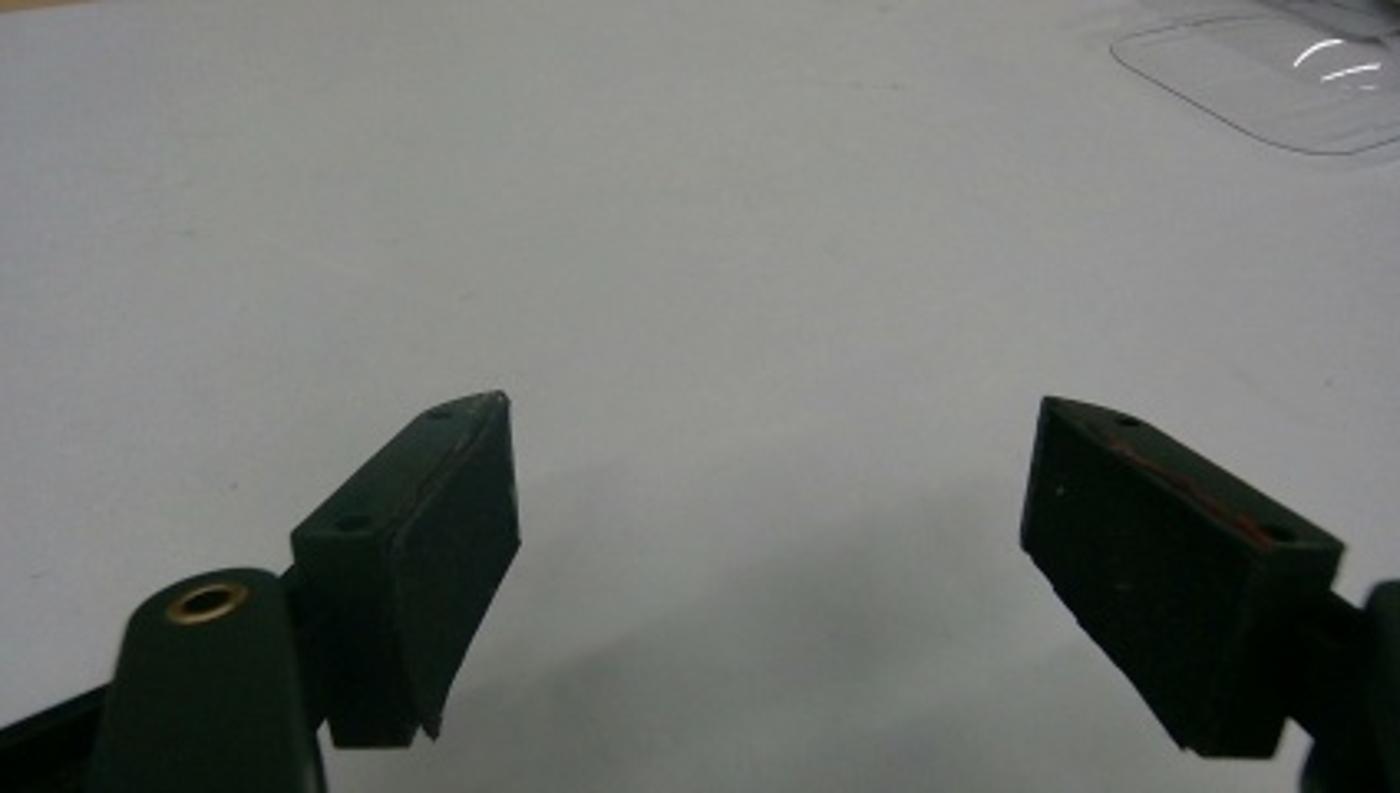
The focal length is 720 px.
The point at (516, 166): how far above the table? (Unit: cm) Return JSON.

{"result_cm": 0.0}

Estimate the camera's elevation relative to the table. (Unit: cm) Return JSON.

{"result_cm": 12.2}

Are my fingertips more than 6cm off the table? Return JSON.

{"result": false}

